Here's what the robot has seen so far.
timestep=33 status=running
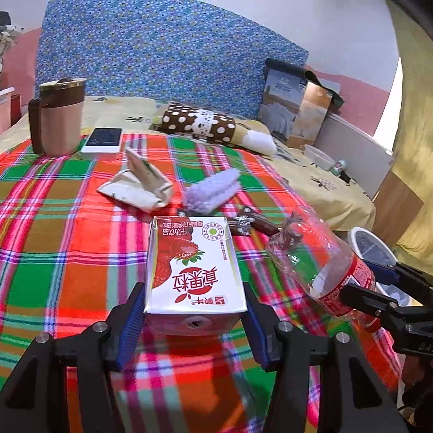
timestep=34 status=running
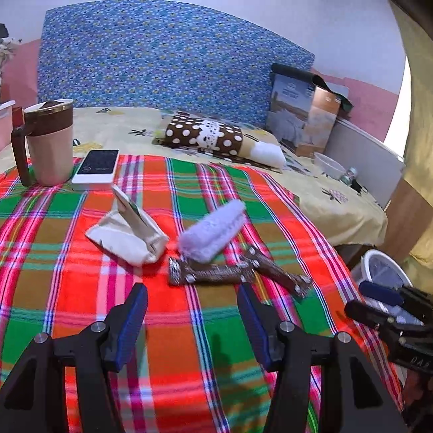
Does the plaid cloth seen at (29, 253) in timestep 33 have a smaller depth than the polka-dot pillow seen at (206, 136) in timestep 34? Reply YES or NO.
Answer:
YES
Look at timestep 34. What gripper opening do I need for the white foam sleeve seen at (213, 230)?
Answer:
41 millimetres
